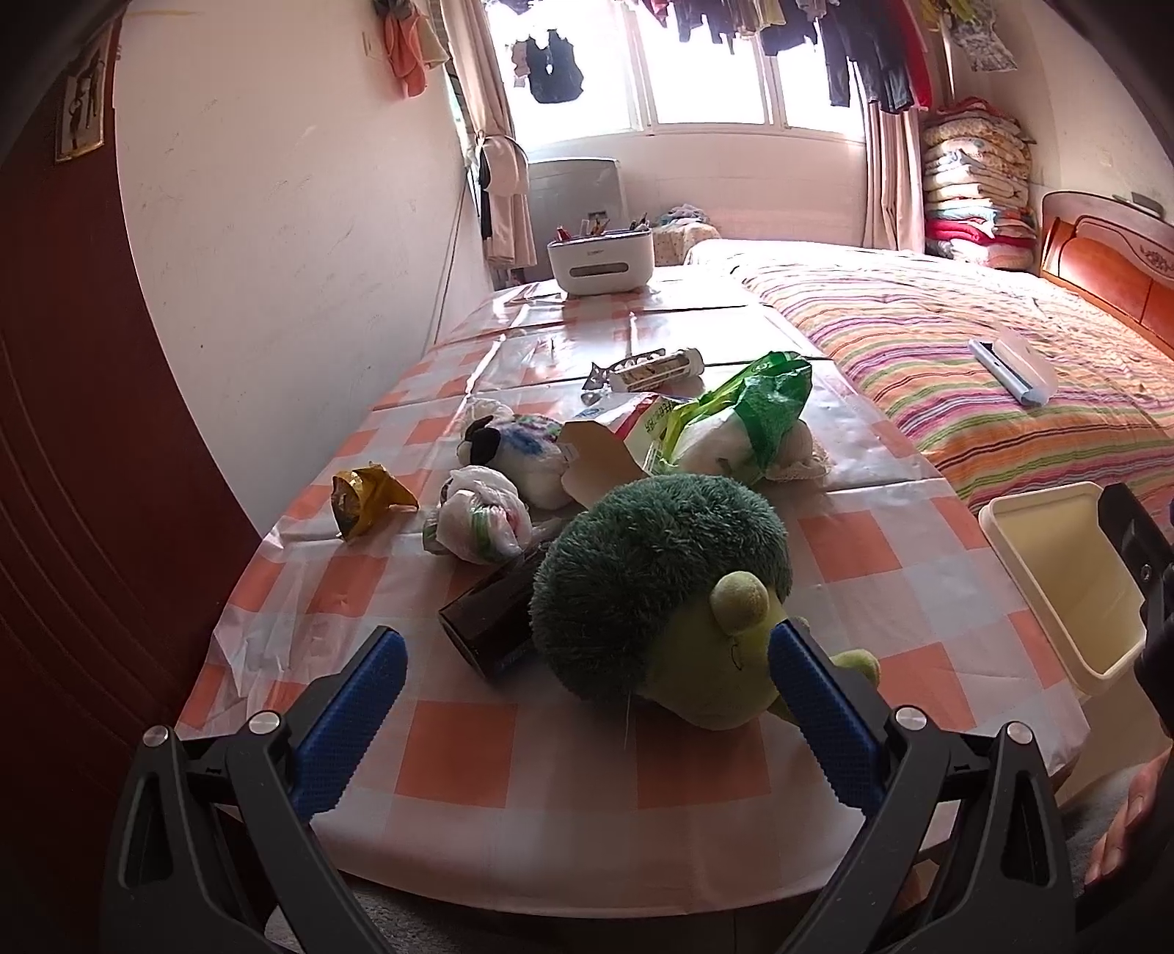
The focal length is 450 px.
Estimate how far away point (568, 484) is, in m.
0.275
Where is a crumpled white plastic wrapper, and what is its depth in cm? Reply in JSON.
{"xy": [481, 518], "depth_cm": 22.3}
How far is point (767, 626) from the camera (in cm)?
14.3
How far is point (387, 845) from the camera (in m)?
0.144
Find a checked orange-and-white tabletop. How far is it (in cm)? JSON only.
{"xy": [456, 749], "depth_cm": 18.5}
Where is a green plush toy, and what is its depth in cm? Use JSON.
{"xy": [661, 588], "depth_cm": 14.3}
